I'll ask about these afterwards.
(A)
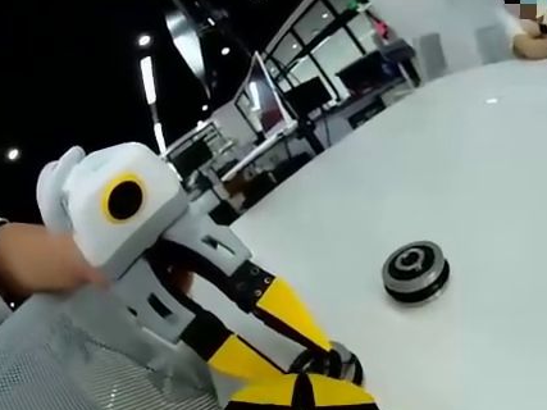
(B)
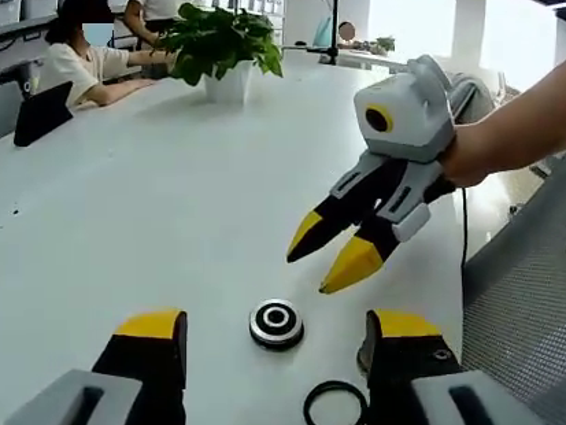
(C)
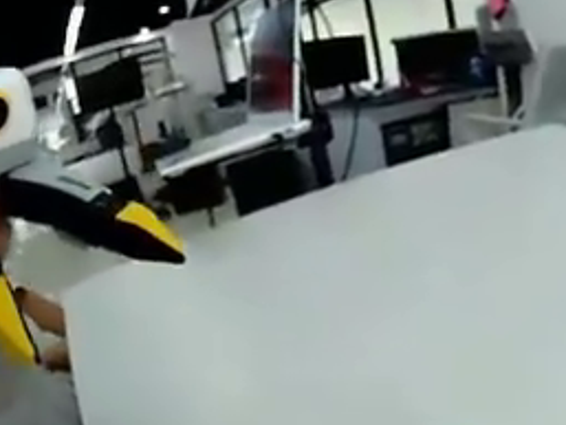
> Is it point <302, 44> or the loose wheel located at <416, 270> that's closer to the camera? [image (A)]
the loose wheel located at <416, 270>
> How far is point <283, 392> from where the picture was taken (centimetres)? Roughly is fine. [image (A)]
8 centimeters
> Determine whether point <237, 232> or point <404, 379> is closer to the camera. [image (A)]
point <404, 379>
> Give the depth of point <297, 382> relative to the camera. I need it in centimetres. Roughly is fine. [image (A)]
9 centimeters
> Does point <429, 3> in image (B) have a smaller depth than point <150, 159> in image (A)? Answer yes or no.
no
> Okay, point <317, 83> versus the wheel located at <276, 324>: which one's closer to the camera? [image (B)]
the wheel located at <276, 324>
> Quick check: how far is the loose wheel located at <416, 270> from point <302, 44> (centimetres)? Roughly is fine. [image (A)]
429 centimeters
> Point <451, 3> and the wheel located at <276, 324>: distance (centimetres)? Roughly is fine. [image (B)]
586 centimeters
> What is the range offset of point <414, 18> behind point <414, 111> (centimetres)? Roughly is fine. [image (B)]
378 centimeters
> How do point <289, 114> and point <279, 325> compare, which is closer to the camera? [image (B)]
point <279, 325>
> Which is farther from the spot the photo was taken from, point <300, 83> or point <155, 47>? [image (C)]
point <155, 47>
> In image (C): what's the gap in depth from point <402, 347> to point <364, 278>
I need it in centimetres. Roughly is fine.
12 centimeters
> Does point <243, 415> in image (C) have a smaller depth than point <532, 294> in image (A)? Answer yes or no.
no
